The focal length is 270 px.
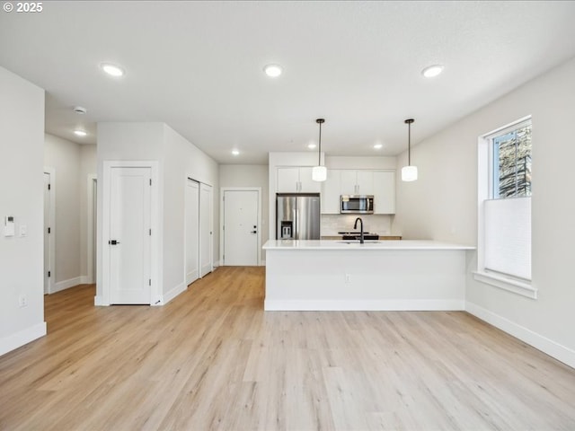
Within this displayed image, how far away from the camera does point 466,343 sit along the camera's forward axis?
270cm

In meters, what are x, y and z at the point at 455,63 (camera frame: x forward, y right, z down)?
(2.37, 1.45, -1.32)

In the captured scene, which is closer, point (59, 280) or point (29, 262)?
point (29, 262)

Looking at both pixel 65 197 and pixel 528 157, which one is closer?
pixel 528 157

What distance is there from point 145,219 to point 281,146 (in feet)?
8.83

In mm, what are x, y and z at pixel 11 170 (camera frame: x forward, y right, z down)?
(2588, -2612, -429)

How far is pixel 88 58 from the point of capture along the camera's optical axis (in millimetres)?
2334

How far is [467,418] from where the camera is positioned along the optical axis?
1.68 meters

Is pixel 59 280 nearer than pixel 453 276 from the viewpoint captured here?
No

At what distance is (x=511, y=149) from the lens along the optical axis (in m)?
3.07

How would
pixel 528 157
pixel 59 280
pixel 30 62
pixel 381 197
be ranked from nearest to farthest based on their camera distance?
pixel 30 62
pixel 528 157
pixel 59 280
pixel 381 197

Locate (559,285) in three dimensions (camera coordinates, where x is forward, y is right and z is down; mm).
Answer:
(2404, 2387, 619)

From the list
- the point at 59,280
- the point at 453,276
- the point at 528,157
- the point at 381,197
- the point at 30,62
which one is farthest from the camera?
the point at 381,197

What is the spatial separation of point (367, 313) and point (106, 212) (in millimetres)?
3845

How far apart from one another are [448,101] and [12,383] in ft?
15.8

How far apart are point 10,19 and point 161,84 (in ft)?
3.61

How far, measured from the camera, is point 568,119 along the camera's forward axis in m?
2.32

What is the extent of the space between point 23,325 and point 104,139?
2.49m

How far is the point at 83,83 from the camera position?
109 inches

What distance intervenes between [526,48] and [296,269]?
3.11 metres

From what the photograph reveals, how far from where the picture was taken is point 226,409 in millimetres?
1769

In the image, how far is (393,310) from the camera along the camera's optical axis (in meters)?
3.67

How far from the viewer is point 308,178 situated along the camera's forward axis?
18.7ft
